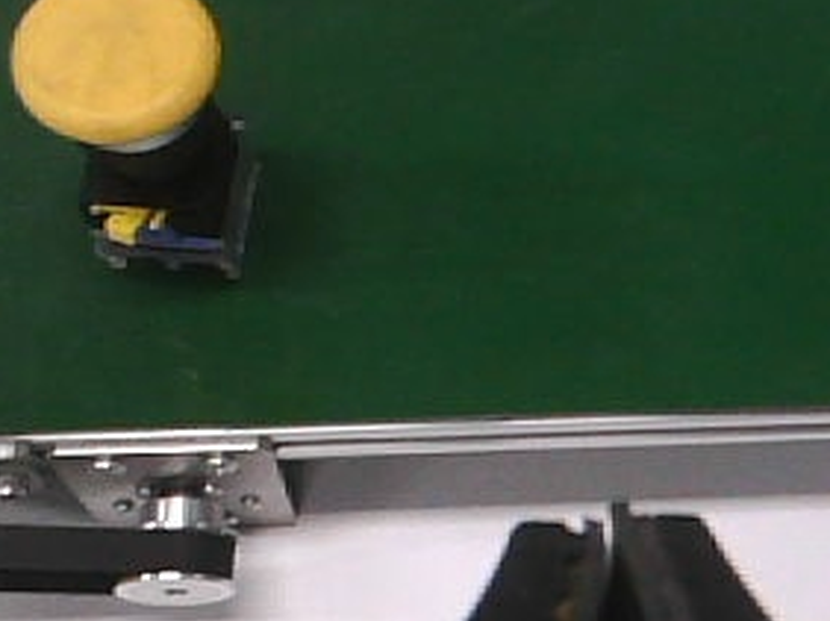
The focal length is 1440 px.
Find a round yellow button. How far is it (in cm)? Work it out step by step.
Pixel: (116, 51)
Edges: (13, 57), (219, 57)
Apparent size = 219 - 13 = 206 px
Physical size ≈ 3.8 cm
Depth = focal length * physical size / apparent size = 1440 * 3.8 / 206 = 26.6 cm
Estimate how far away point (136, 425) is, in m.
0.320
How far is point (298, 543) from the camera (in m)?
0.383
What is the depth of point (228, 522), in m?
0.369
